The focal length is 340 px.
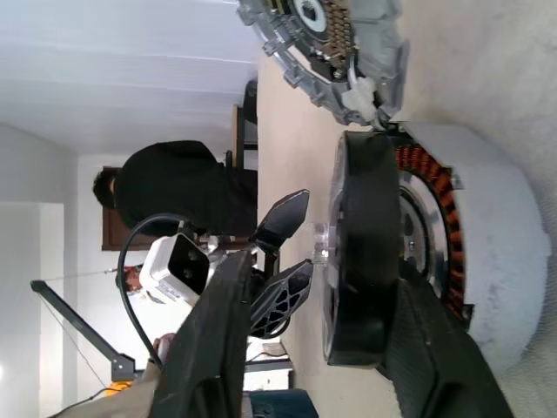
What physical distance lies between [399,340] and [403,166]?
7.1cm

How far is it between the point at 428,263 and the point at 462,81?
0.237 feet

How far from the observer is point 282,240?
0.975 feet

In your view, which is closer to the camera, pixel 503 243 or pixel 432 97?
pixel 503 243

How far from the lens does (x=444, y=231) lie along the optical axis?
9.8 cm

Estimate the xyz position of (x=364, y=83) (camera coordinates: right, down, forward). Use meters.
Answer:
(0.031, -0.042, 0.117)

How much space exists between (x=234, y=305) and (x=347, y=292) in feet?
0.08

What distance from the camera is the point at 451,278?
0.308 ft

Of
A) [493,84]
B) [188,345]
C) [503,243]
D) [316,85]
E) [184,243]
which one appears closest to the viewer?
[188,345]

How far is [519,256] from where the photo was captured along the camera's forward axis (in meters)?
0.09

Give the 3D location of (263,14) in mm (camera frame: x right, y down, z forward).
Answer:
(-4, -84, 148)

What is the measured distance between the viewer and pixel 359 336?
0.07m

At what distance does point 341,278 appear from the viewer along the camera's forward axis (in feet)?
0.24

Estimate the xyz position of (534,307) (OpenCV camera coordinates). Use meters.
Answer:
(0.067, 0.026, 0.087)

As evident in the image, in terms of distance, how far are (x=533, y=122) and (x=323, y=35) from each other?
3.01 inches

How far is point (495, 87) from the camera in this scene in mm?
114

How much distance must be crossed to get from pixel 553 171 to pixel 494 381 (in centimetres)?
6.8

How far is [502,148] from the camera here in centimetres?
11.1

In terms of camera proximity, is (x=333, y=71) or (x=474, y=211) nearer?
(x=474, y=211)

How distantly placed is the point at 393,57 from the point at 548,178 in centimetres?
5.5

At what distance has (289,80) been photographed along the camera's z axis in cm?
17.1

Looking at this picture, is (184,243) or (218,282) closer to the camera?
(218,282)

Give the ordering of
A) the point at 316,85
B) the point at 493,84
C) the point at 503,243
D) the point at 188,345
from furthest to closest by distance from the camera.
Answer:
the point at 316,85, the point at 493,84, the point at 503,243, the point at 188,345
